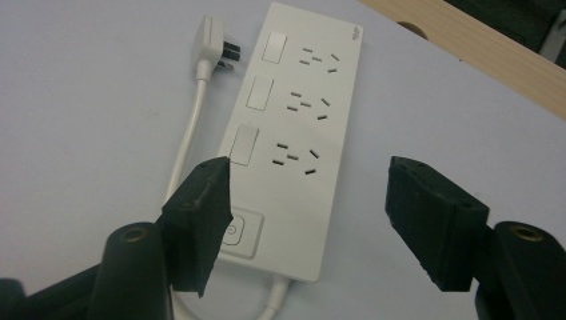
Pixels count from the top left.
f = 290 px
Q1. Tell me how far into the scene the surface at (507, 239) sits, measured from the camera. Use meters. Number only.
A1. 0.063

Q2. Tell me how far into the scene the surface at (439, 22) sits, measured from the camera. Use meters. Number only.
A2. 0.312

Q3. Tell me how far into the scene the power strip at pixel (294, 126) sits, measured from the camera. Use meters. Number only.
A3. 0.211

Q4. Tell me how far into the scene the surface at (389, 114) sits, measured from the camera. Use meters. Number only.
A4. 0.250

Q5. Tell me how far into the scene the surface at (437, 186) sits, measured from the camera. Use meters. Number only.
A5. 0.079

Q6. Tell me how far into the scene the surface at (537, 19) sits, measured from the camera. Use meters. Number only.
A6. 1.179

